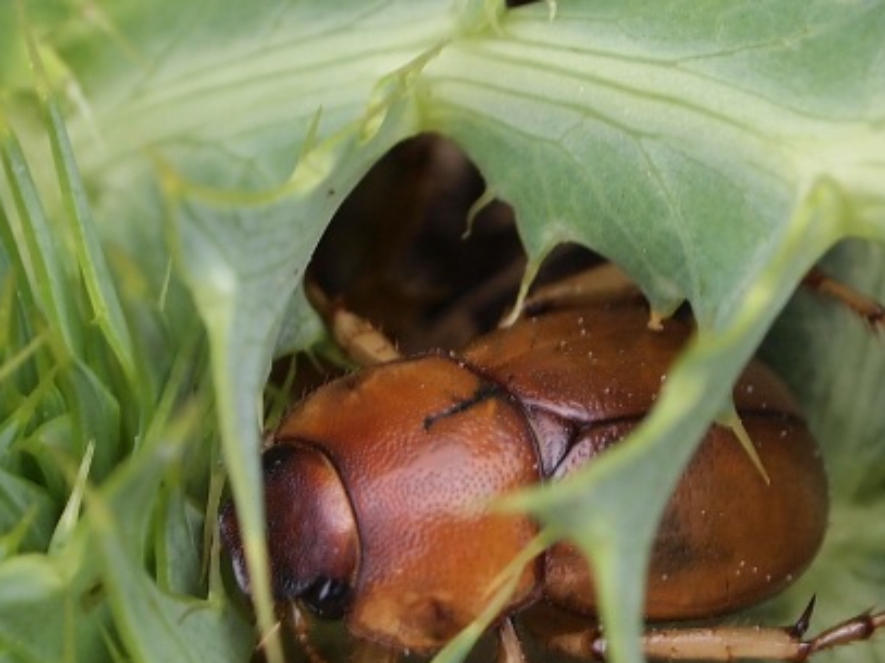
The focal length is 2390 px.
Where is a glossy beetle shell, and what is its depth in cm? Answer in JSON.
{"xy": [520, 440], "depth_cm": 6.4}
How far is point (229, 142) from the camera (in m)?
0.060
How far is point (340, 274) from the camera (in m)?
0.072
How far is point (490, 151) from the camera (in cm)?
6.0
